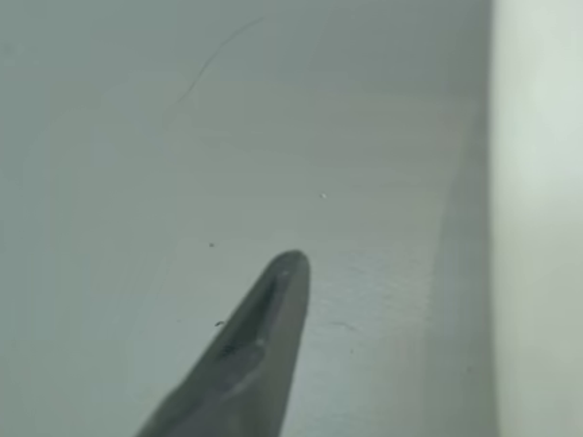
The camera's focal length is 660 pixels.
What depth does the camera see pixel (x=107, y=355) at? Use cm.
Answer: 24.6 cm.
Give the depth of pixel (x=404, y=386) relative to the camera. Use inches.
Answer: 8.6 in.
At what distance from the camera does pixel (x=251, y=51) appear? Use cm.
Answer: 26.3 cm.
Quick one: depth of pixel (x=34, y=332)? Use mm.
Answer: 254 mm.
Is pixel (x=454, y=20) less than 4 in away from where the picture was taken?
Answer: No.
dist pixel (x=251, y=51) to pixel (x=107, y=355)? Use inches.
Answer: 4.8 in.
